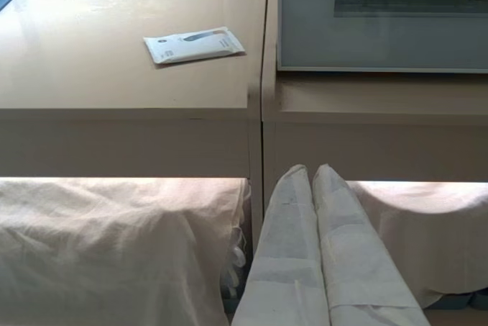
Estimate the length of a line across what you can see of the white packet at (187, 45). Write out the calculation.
True size ≈ 11.9 cm
Opposite edges: (150, 51), (237, 39)
Size in the image = √((237 − 150)² + (51 − 39)²) = 88 px
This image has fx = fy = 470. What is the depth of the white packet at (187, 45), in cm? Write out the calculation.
Depth = focal length × true size ÷ size in the image = 470 × 11.9 ÷ 88 = 63.6 cm
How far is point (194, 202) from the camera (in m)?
0.817
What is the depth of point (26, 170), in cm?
57.8
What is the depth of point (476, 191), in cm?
79.3
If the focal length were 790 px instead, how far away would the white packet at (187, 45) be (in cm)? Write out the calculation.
Depth = focal length × true size ÷ size in the image = 790 × 11.9 ÷ 88 = 106.8 cm
